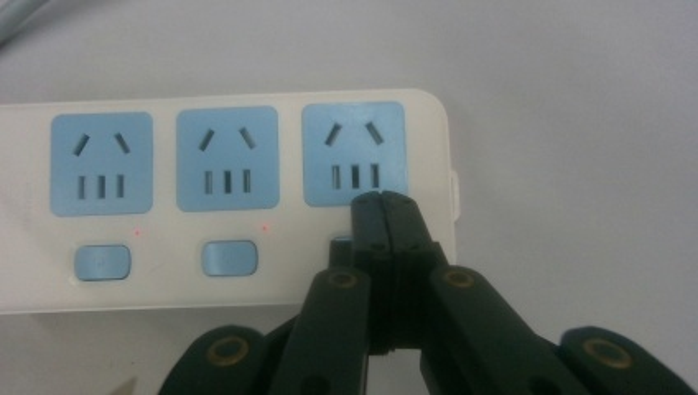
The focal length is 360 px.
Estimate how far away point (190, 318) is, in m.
0.144
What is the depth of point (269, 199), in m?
0.117
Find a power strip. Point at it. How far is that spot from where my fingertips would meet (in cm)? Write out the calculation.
Where the fingertips would meet: pixel (376, 218), depth ~ 11.2 cm
Power strip: pixel (175, 201), depth ~ 11.7 cm
Ahead = object depth - fingertip depth = 11.7 - 11.2 = 0.5 cm
Right of the fingertips ~ -6.6 cm
Down from the fingertips ~ -0.5 cm
Straight-line distance = sqrt(ahead**2 + right**2 + down**2) = sqrt(0.5**2 + (-6.6)**2 + (-0.5)**2) = 6.6 cm
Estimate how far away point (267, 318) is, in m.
0.141
